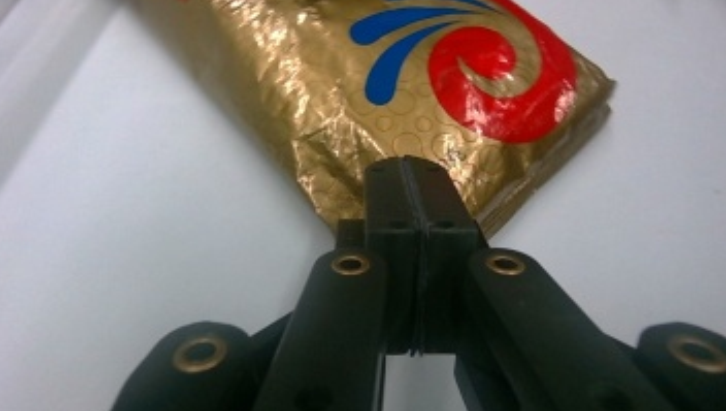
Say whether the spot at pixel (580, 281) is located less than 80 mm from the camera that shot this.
No
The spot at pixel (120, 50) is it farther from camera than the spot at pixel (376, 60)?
Yes
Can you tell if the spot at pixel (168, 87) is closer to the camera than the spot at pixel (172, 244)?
No
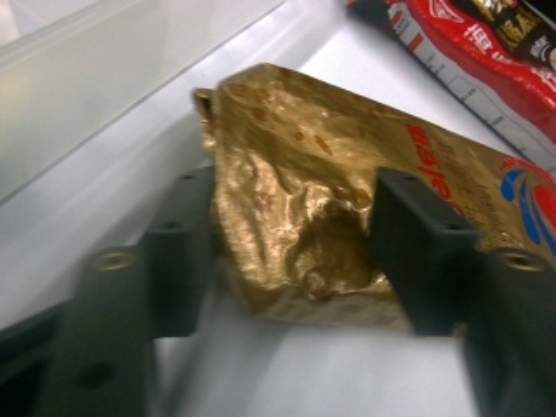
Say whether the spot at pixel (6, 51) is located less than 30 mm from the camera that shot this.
No
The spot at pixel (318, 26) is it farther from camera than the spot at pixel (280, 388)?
Yes
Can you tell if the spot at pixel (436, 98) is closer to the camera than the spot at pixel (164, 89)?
No
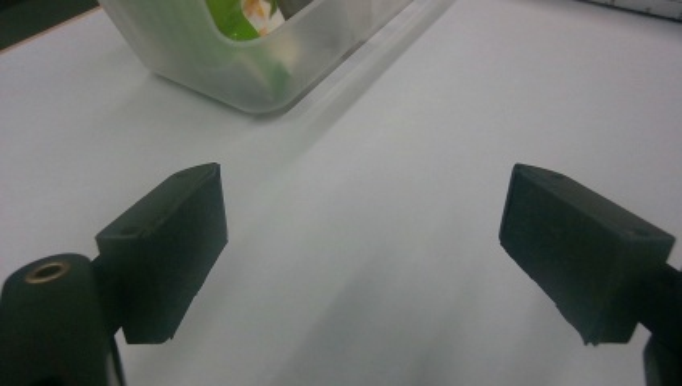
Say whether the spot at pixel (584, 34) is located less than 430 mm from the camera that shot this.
Yes
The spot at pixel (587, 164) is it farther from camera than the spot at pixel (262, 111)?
No
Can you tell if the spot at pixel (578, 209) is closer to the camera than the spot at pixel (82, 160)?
Yes
